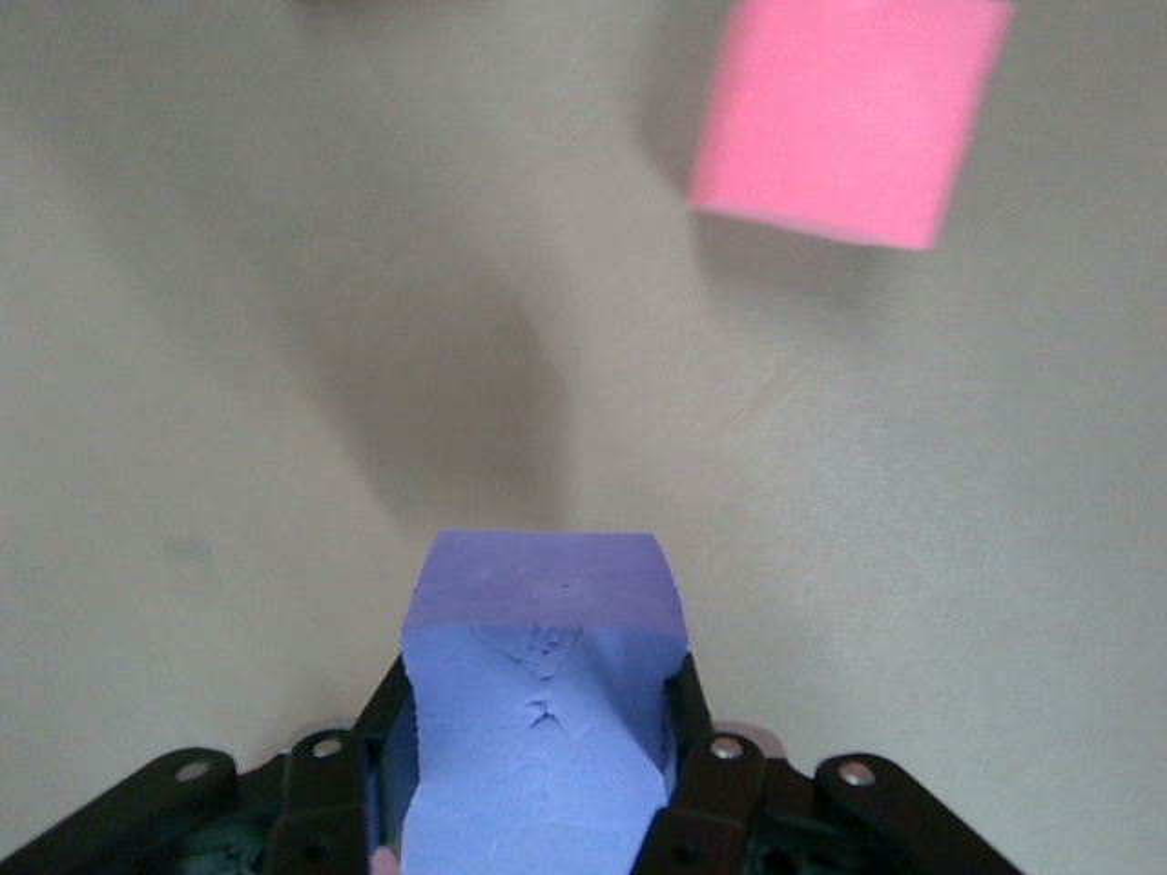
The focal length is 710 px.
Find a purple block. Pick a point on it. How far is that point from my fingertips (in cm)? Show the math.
Where the fingertips would meet: pixel (544, 712), depth ≈ 16.4 cm
Purple block: pixel (544, 642), depth ≈ 13.5 cm
Ahead = object depth - fingertip depth = 13.5 - 16.4 = -2.9 cm
Right of the fingertips ≈ 0.2 cm
Down from the fingertips ≈ -2.4 cm
Distance = √(ahead² + right² + down²) = √((-2.9)² + 0.2² + (-2.4)²) = 3.8 cm
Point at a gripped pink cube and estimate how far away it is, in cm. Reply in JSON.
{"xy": [845, 101], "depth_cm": 17.3}
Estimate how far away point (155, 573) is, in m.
0.285
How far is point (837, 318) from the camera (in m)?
0.248
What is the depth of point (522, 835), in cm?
14.3
